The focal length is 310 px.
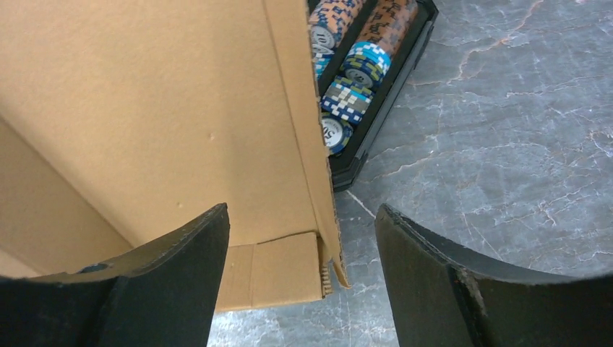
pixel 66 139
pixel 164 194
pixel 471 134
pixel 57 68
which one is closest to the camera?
pixel 57 68

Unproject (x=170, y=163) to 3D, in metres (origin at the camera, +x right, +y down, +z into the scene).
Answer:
(-0.096, -0.008, 0.223)

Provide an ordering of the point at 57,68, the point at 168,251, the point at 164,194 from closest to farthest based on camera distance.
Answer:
1. the point at 168,251
2. the point at 57,68
3. the point at 164,194

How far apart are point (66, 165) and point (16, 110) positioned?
0.046m

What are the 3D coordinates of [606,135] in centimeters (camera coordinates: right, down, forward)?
(28.3, -3.7, 29.1)

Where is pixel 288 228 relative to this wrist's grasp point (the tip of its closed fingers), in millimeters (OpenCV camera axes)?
(-13, 30, 123)

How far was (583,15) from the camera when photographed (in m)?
0.332

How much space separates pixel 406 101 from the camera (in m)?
0.326

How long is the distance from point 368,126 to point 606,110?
0.240 m

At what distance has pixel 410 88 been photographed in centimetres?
33.0

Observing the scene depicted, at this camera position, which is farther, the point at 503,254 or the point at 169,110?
the point at 503,254

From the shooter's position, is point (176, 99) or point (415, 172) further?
point (415, 172)

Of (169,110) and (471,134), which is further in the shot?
(471,134)

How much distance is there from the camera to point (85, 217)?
0.237 metres

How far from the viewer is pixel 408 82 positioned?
0.333 m

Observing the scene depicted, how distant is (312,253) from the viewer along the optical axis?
0.867ft

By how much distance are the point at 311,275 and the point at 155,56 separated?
0.625 ft

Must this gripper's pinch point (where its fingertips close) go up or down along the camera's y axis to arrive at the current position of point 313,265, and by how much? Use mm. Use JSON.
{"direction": "down", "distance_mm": 58}

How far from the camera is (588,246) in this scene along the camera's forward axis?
0.870 feet

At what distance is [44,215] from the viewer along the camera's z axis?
208mm

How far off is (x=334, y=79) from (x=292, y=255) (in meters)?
0.159

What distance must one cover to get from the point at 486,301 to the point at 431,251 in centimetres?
2.9

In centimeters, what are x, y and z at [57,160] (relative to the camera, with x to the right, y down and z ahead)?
(-17.2, -1.0, 21.5)

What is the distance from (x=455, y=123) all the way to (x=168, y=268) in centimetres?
30.6

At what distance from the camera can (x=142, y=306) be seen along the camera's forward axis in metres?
0.070

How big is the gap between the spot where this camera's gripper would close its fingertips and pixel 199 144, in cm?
10.1

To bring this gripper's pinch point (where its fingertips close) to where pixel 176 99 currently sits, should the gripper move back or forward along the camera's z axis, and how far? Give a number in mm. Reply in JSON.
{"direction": "forward", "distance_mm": 39}
